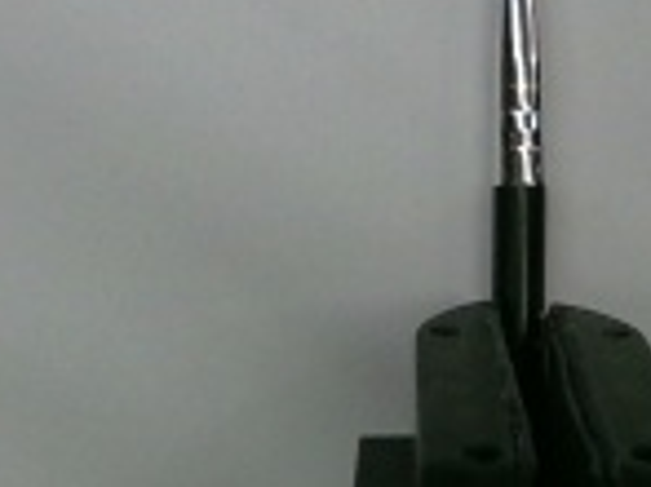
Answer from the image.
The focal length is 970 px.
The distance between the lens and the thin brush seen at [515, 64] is 11.0 cm.
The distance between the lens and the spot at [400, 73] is 11.1 cm.
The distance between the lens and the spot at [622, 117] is 10.8 cm.
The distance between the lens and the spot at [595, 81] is 10.9 cm.
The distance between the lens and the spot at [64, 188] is 11.5 cm.
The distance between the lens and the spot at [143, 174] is 11.4 cm.
